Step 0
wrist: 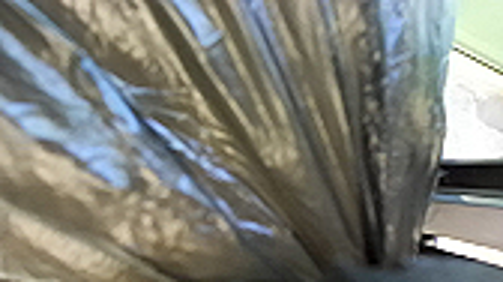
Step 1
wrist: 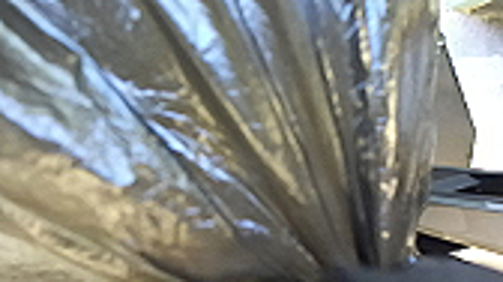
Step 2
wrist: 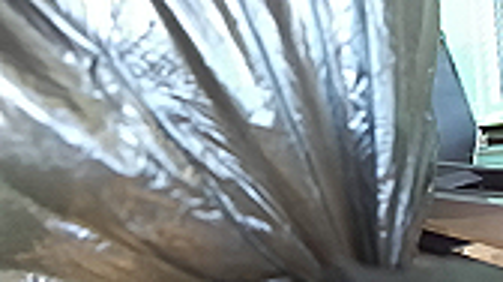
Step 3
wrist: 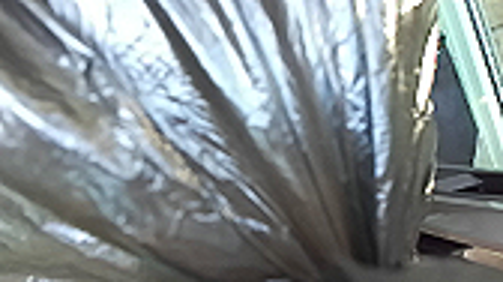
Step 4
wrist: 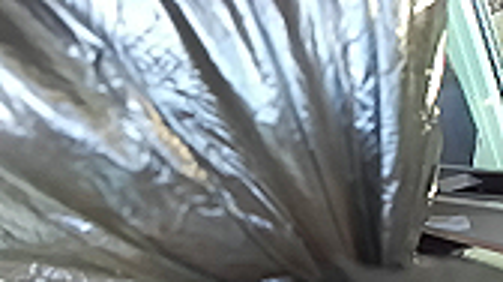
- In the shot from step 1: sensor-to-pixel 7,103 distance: 3 inches
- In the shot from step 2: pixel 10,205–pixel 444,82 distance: 28 inches
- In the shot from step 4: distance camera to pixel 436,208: 9 inches
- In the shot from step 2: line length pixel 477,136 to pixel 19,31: 32 inches
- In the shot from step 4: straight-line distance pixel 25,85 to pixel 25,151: 1 inch
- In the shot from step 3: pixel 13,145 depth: 4 inches
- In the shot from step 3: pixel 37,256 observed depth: 4 inches
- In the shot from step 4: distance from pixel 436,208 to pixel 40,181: 11 inches
